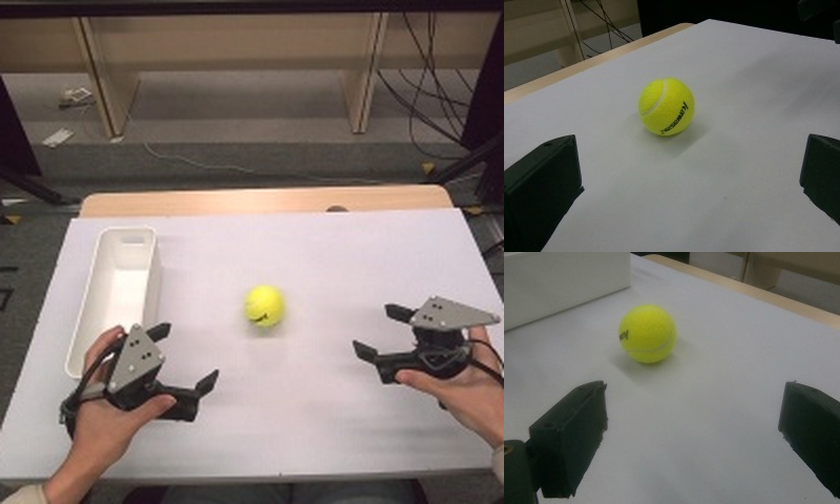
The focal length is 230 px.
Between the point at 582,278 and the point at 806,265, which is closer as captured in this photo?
the point at 582,278

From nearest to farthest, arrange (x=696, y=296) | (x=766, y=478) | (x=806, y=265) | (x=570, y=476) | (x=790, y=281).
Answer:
(x=570, y=476)
(x=766, y=478)
(x=696, y=296)
(x=806, y=265)
(x=790, y=281)

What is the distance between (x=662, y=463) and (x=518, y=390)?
18.1 cm

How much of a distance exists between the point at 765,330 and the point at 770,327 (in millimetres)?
13

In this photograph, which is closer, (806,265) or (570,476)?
(570,476)

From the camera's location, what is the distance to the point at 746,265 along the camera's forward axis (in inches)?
64.13

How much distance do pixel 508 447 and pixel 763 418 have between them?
0.712ft

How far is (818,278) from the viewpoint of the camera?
4.501 ft

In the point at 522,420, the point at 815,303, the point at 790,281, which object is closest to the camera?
the point at 522,420

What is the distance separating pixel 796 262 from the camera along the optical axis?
4.641ft

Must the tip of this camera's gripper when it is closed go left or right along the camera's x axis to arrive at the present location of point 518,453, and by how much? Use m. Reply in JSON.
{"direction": "left", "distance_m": 0.048}

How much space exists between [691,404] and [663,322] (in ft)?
0.301

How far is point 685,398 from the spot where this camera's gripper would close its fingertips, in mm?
134

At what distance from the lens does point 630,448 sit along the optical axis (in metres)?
0.203

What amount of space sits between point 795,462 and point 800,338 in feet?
0.660

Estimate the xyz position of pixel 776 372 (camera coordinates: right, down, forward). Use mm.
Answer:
(127, -7, 277)

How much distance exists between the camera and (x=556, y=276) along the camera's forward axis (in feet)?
1.101

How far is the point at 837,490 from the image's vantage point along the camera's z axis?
2.77 inches

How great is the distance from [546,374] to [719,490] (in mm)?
226

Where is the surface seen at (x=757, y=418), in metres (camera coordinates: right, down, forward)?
(0.086, 0.041, 0.228)

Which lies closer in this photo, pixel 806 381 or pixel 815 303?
pixel 806 381

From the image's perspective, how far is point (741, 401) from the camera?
24.3 cm

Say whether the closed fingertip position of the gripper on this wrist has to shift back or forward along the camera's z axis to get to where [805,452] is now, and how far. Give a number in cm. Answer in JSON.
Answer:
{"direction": "back", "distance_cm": 2.8}

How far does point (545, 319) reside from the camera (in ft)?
1.162

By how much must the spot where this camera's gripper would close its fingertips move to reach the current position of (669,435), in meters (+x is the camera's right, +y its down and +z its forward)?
(-0.012, 0.047, 0.101)

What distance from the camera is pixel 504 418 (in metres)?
0.224

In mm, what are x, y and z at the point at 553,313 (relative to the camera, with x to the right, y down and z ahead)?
(-188, -102, 360)
